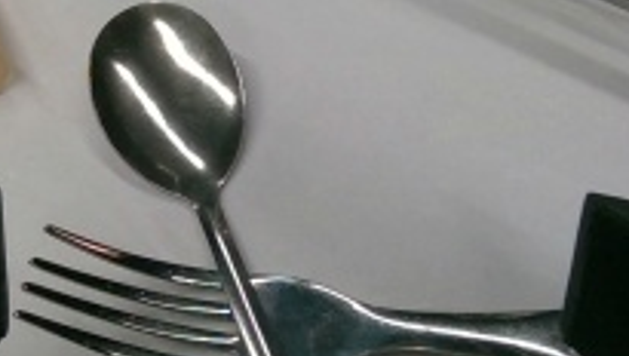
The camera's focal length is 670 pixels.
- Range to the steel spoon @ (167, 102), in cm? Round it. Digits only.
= 15
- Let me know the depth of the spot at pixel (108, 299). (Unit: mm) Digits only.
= 136
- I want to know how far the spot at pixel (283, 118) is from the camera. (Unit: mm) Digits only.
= 165
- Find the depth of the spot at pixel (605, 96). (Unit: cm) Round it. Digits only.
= 17
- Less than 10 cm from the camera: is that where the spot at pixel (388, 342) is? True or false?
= false
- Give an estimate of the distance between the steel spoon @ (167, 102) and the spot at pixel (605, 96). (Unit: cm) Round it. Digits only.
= 10
